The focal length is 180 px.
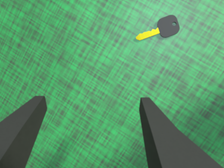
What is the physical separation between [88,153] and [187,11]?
191 millimetres

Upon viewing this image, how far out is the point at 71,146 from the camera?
22.3 centimetres

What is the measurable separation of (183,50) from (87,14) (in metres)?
0.112

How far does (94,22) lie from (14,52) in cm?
10.8

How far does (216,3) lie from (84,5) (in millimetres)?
138

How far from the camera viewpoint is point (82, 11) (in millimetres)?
207

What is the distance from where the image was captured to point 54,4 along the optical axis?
21.3 centimetres

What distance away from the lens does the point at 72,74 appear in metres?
0.215

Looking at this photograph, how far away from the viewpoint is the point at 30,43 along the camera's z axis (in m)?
0.223

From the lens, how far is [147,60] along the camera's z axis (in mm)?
197

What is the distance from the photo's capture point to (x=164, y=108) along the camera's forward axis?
197 mm

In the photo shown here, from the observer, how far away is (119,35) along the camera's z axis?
0.658 feet

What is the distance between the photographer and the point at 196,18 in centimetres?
18.3

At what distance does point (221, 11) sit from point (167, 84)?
8.9cm

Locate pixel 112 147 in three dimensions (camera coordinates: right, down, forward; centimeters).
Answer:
(0.1, 7.4, 21.3)

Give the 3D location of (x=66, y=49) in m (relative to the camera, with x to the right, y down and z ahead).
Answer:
(-0.053, -0.040, 0.215)

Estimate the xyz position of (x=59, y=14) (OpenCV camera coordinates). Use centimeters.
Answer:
(-6.1, -8.0, 21.3)
